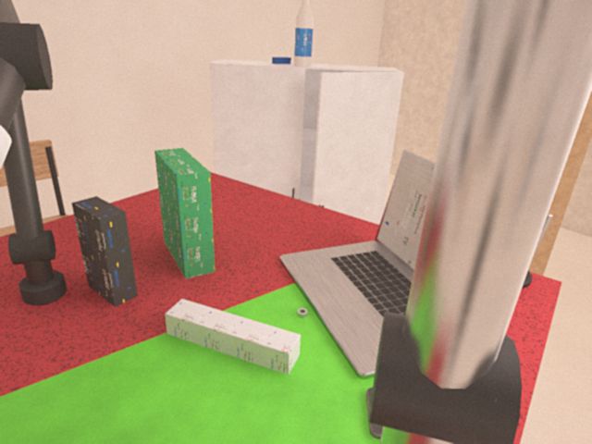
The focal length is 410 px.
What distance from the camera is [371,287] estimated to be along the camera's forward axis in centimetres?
77.6

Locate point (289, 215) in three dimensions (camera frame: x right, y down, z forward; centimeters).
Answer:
(-1.6, -1.8, 109.3)

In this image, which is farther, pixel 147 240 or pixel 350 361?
pixel 147 240

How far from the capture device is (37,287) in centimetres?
69.6

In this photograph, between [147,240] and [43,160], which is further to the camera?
[43,160]

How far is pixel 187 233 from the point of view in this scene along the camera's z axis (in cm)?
76.1

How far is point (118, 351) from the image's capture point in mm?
617

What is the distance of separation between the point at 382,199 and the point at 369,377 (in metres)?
1.454

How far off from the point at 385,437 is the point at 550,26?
32.5 centimetres

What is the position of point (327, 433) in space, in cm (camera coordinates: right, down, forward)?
(3.9, 25.9, 50.6)

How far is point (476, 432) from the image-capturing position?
0.285m

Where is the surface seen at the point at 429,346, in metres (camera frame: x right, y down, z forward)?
(0.091, 0.085, 0.280)

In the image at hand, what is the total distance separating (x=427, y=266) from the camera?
10.42 inches

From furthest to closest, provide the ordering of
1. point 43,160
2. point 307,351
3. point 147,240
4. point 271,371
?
1. point 43,160
2. point 147,240
3. point 307,351
4. point 271,371

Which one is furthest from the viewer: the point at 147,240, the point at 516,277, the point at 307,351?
the point at 147,240

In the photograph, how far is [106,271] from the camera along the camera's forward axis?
68.4 centimetres

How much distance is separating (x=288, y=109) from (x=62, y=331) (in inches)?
54.53

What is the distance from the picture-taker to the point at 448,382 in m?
0.285

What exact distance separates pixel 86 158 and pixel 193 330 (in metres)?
2.374

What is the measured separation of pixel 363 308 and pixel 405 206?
258 millimetres

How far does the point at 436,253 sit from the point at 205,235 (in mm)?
586

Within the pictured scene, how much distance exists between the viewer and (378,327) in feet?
2.203
